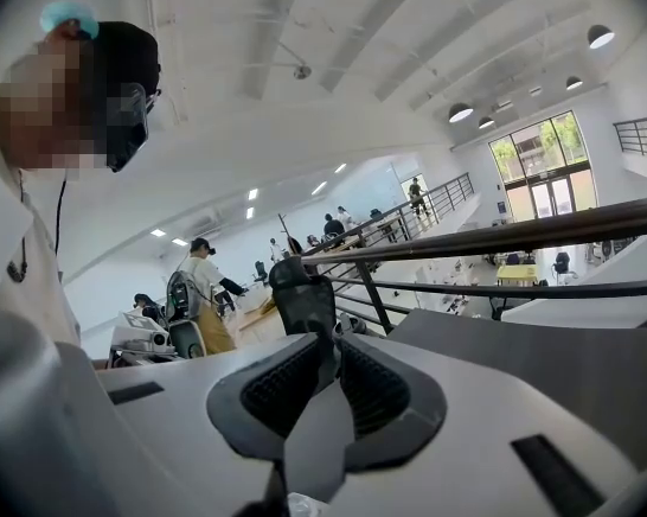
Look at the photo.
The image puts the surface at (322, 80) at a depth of 1.86 m.
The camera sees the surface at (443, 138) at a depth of 3.57 m.
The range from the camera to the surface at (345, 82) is 2.02 m.
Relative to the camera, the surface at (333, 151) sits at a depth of 2.30 m.
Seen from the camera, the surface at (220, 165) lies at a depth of 1.71 m.
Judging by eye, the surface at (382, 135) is 2.68 m from the camera.
